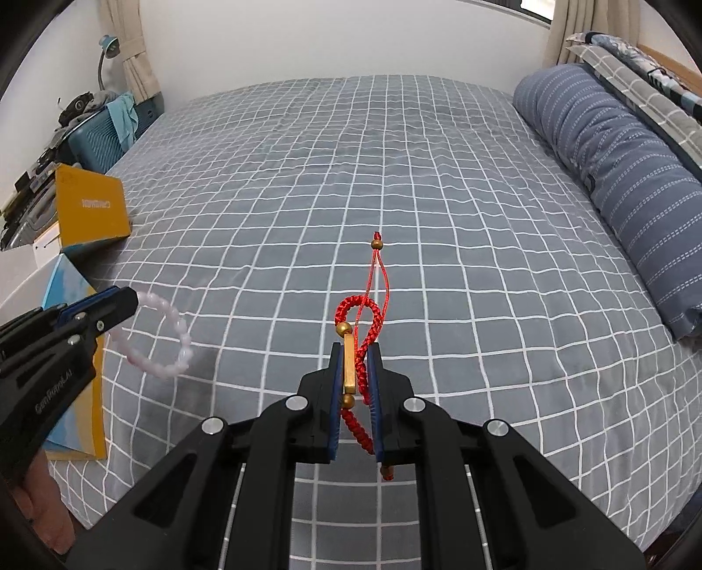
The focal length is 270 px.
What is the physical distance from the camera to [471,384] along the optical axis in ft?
0.70

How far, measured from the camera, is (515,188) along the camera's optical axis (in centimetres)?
41.9

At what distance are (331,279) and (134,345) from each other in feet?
0.84

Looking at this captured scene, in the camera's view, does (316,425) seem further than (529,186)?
No

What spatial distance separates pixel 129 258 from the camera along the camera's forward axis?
1.077 feet

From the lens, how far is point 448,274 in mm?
290

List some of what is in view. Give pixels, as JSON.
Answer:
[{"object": "teal desk lamp", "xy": [107, 48]}, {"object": "cluttered teal crate", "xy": [98, 139]}]

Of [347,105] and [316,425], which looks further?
[347,105]

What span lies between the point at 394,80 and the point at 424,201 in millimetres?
665

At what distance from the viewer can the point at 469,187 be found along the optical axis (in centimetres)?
41.6

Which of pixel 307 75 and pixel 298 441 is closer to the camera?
pixel 298 441

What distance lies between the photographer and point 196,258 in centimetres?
31.9

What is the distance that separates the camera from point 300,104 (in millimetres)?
683

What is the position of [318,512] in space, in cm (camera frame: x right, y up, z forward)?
(-3.0, -17.5, 15.1)

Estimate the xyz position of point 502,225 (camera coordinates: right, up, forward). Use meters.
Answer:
(0.211, 0.087, 0.348)

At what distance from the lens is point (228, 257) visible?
31.9 centimetres

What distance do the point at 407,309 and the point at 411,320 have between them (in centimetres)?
1.3

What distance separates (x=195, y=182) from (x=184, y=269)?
0.927 ft
